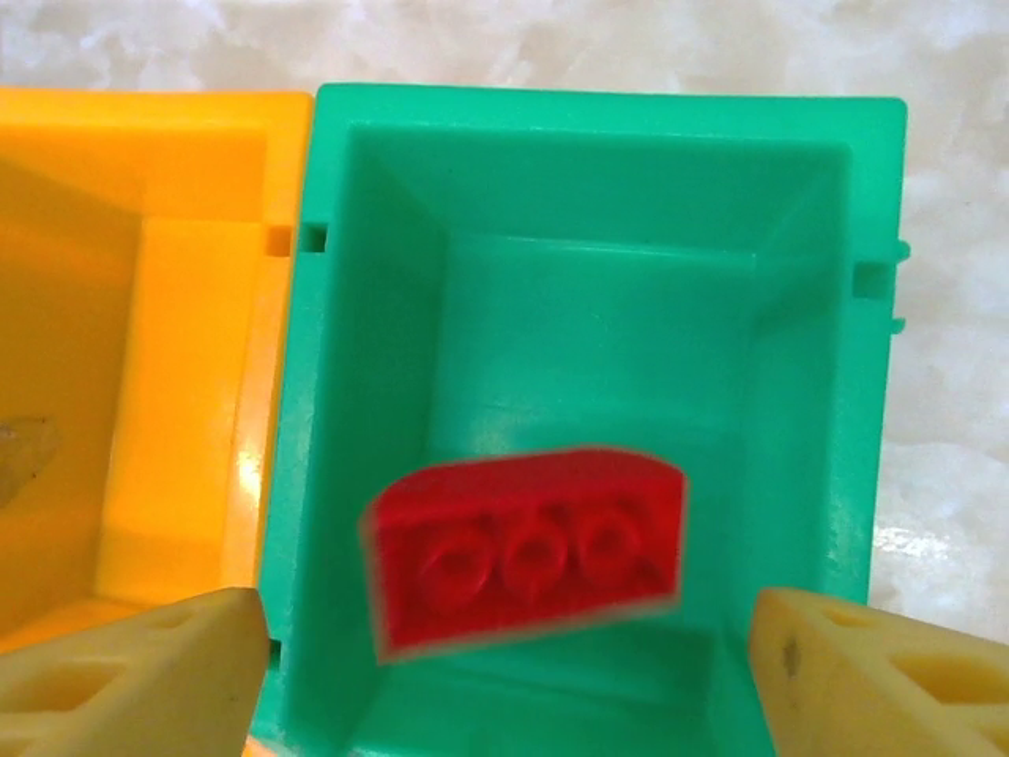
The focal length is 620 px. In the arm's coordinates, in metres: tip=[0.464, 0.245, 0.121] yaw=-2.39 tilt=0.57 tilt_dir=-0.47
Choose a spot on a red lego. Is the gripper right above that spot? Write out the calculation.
Red lego: pixel (528, 544)
Where the gripper would land: (542, 571)
Offset right in the image ~ -0.003 m
Offset up in the image ~ 0.006 m
Image right, in the arm's axes = (cos(yaw), sin(yaw)) = (cos(-2.39), sin(-2.39)) = (-0.731, -0.683)
Image up, in the arm's axes = (-sin(yaw), cos(yaw)) = (0.683, -0.731)
Move = offset right * image right + offset up * image up = -0.003 * (-0.731, -0.683) + 0.006 * (0.683, -0.731) = (0.006, -0.002) m
New position = tip + move = (0.464, 0.245) + (0.006, -0.002) = (0.470, 0.243) m
Length of the move = sqrt(0.006**2 + (-0.002)**2) = 0.006 m
Lined up (within 0.02 m)? 0.006 < 0.02, so yes
